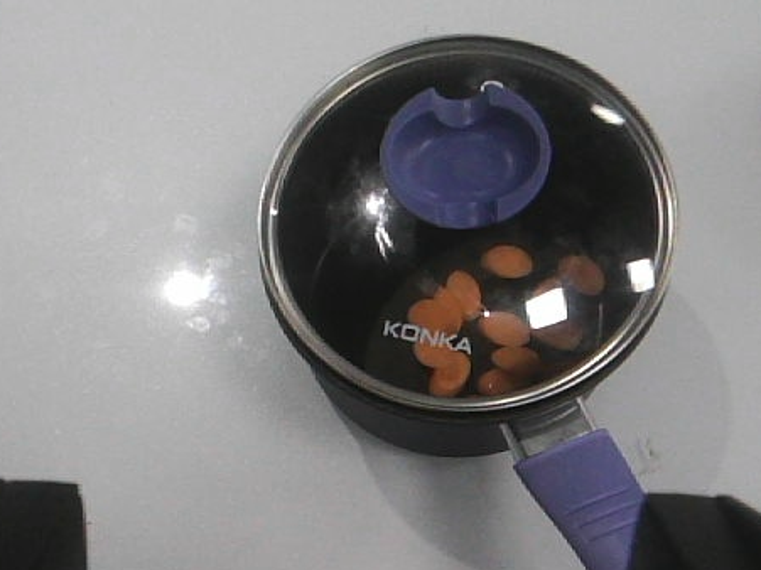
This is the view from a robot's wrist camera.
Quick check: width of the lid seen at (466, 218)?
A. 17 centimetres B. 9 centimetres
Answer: A.
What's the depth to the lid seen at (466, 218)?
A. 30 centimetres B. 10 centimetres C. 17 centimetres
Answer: A.
